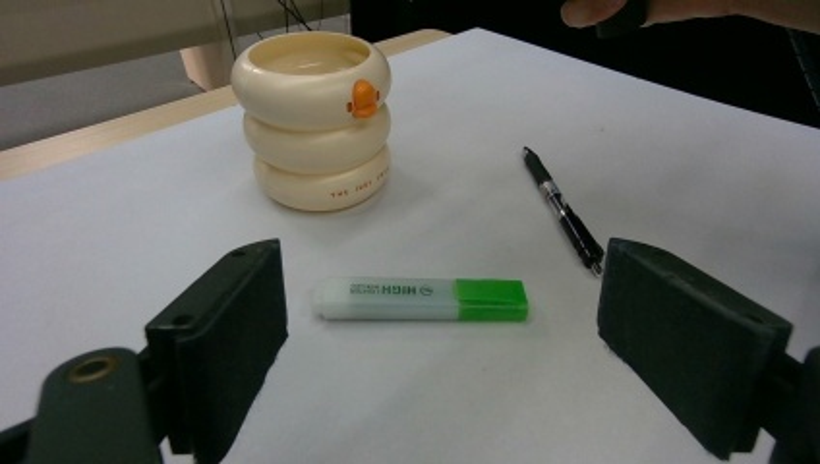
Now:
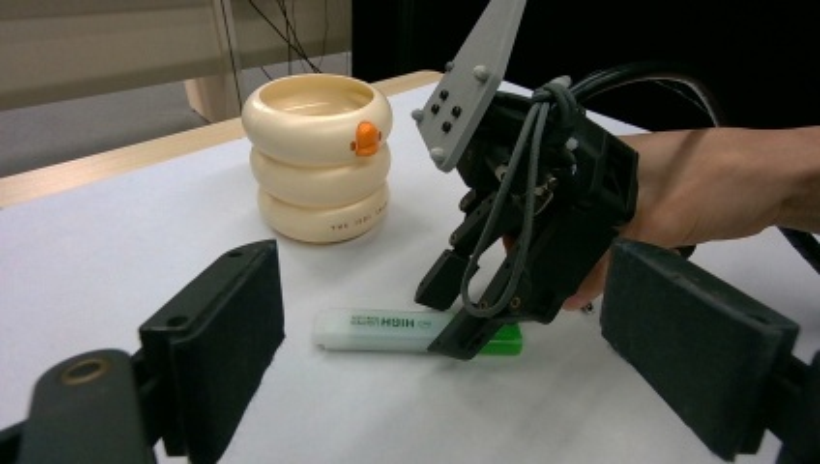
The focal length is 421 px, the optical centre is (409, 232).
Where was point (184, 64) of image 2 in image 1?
[179, 33]
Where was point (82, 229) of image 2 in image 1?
[76, 202]
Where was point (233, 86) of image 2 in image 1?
[229, 54]
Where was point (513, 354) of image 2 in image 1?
[518, 320]
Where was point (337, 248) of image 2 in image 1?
[337, 216]
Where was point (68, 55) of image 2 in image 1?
[58, 24]
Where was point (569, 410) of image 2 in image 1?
[578, 377]
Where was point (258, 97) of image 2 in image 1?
[247, 58]
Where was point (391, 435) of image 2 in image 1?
[395, 405]
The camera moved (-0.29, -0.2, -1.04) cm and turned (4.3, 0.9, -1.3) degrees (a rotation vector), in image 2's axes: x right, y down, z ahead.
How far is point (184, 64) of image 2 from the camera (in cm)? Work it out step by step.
Same point in image 1: (179, 33)
Lens distortion: small
Without the rotation = (179, 33) rotated by (-4.3, -0.9, 1.3) degrees = (182, 64)
Disparity in x = 182 − 184 = -2 px, too small to triangulate
Estimated depth ≈ 152.3 cm
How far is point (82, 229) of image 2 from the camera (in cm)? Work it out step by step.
Same point in image 1: (76, 202)
Lens distortion: small
Without the rotation = (76, 202) rotated by (-4.3, -0.9, 1.3) degrees = (67, 226)
Disparity in x = 67 − 82 = -15 px
Pixels from centre = 67 − 409 = -342 px
Depth = (focal length × move right − pixels from centre × move ahead) ÷ disparity = (421 × (-0.29) − (-342) × (-1.04)) ÷ (-15) = (-122.09 − 355.68) ÷ (-15) = -477.77 ÷ (-15) = 31.9 cm
